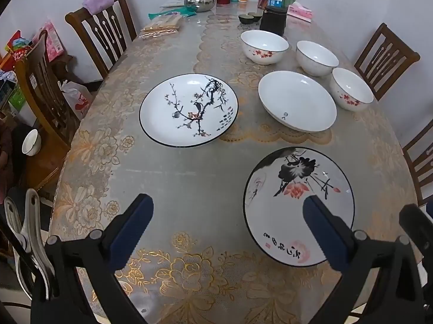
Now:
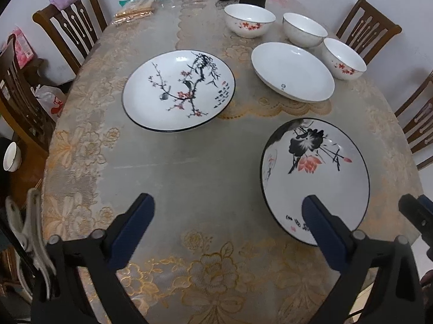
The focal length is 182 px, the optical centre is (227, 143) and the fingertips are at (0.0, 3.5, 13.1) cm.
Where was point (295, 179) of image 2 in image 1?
[279, 202]
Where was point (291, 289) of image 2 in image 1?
[260, 301]
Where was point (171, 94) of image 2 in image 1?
[182, 113]
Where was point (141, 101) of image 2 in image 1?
[155, 117]
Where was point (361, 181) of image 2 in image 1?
[347, 212]
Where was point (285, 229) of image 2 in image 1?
[258, 244]
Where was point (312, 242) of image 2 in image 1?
[287, 261]
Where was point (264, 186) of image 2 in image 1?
[246, 204]
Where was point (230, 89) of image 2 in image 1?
[233, 114]
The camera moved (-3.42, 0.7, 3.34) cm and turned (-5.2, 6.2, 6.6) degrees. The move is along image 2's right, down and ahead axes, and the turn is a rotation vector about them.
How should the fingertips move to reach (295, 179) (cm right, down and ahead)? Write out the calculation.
Match in image 1: (279, 202)
Lens distortion: small
With the camera's turn undone = (279, 202) rotated by (5.2, -6.2, -6.6) degrees = (262, 178)
Shift in x = 262 - 295 = -33 px
Pixels from centre = 262 - 227 = 35 px
Depth = (focal length * move right - pixels from centre * move ahead) / shift = (182 * (-3.42) - 35 * 3.34) / (-33) = (-622.44 - 116.9) / (-33) = -739.34 / (-33) = 22.4 cm
Right of the camera ~ 8.9 cm
Down from the camera ~ 4.7 cm
Offset = (right, down, depth) - fingertips = (8.9, 4.7, 22.4) - (0.0, 3.5, 13.1) = (8.9, 1.2, 9.3) cm
Between the fingers? no
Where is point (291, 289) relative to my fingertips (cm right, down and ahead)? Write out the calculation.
Match in image 1: (260, 301)
Lens distortion: too large to triangulate
Depth ~ 16.6 cm
Right of the camera ~ 8.3 cm
Down from the camera ~ 18.7 cm
Offset = (right, down, depth) - fingertips = (8.3, 18.7, 16.6) - (0.0, 3.5, 13.1) = (8.3, 15.2, 3.5) cm
Between the fingers? no
